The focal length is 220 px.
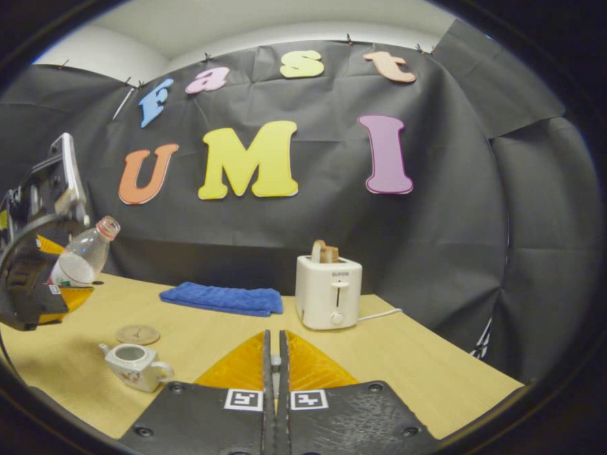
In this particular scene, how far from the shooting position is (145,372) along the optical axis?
0.15 meters

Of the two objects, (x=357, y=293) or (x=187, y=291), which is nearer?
(x=357, y=293)

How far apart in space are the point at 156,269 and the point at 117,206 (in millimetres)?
376

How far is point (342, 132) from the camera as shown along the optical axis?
70.4cm

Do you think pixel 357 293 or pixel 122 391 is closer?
pixel 122 391

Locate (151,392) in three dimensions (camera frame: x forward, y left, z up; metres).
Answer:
(0.151, 0.182, -0.232)

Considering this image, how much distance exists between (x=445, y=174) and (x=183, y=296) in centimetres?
97.1

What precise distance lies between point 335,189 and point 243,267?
42.0 centimetres

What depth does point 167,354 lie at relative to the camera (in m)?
0.27

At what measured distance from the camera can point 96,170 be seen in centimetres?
66.9

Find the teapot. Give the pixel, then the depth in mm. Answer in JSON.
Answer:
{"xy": [134, 365], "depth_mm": 147}

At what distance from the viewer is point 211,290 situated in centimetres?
66.1

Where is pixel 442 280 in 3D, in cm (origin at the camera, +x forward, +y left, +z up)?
(64.3, -48.4, -18.4)

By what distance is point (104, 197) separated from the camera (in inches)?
27.37

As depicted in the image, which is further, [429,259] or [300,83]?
[300,83]

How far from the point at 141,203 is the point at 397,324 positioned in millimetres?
1006

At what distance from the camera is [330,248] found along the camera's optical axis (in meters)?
0.56

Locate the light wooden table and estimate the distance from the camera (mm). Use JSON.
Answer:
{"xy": [397, 366], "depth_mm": 278}

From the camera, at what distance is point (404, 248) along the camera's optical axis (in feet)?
2.21
